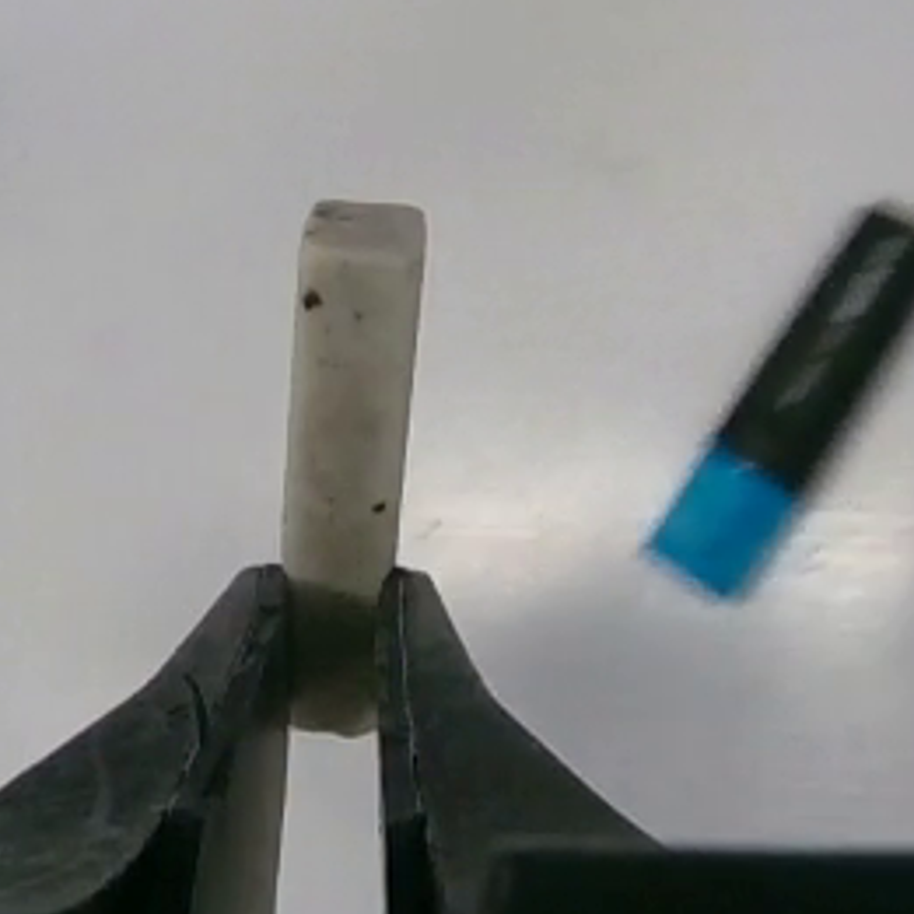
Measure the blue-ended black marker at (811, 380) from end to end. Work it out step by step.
Real size: about 10.3 cm
Endpoints: (690, 581), (910, 218)
Size in pixels = sqrt((910 - 690)^2 + (581 - 218)^2) = 424 px
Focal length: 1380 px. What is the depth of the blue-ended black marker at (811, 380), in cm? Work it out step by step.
Distance from the camera = focal length * real size / size in pixels = 1380 * 10.3 / 424 = 33.5 cm
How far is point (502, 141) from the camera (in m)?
0.40
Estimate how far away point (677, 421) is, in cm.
36.6
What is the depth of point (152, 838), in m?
0.08
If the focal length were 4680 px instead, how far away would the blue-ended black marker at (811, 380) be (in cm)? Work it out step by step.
Distance from the camera = focal length * real size / size in pixels = 4680 * 10.3 / 424 = 113.7 cm
